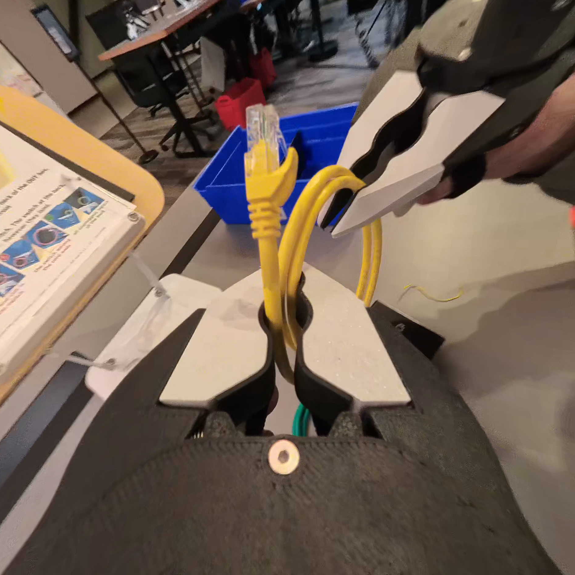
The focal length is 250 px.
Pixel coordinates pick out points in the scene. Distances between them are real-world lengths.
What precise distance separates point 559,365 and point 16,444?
0.72m

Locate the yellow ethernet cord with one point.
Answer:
(268, 266)

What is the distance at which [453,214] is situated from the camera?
0.38 metres

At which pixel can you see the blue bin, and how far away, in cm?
(227, 195), 44.3 cm

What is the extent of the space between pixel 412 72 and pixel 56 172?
372mm

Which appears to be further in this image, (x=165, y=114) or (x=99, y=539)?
(x=165, y=114)

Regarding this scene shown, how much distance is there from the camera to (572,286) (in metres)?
0.28

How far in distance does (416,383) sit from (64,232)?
360 millimetres

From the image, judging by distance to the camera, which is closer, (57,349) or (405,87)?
(405,87)

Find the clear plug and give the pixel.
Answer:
(262, 122)

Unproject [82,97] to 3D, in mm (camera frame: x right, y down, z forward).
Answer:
(-3659, -3385, 4364)

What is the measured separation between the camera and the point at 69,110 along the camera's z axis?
13.487 ft

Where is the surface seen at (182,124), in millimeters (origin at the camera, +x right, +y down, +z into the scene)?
(-937, -1452, 2184)

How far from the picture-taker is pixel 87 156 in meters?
0.31

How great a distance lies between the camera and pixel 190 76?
14.105 feet

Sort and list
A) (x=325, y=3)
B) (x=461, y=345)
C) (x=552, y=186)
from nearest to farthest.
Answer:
(x=552, y=186), (x=461, y=345), (x=325, y=3)

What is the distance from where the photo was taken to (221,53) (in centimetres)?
268.6

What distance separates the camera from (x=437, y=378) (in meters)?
0.07

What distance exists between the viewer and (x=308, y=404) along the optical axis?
0.241 ft

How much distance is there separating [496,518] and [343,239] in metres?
0.40
